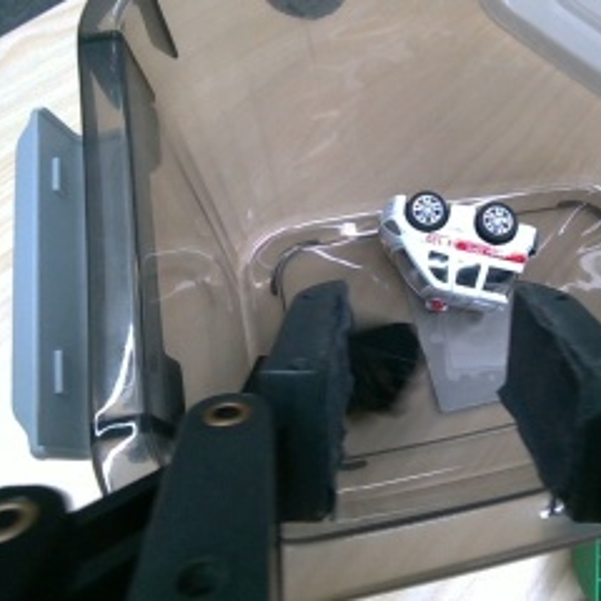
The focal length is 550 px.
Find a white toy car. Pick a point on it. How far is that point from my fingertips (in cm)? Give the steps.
Where the fingertips would meet: at (428, 336), depth ≈ 11.4 cm
White toy car: at (462, 246), depth ≈ 21.5 cm
Forward = object depth - fingertip depth = 21.5 - 11.4 = 10.1 cm
Right of the fingertips ≈ 2.2 cm
Down from the fingertips ≈ -2.9 cm
Total distance = sqrt(forward^2 + right^2 + down^2) = sqrt(10.1^2 + 2.2^2 + (-2.9)^2) = 10.7 cm
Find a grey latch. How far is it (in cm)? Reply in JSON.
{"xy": [48, 369], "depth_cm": 11.7}
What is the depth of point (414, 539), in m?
0.092
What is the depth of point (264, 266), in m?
0.249
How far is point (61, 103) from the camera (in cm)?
27.8
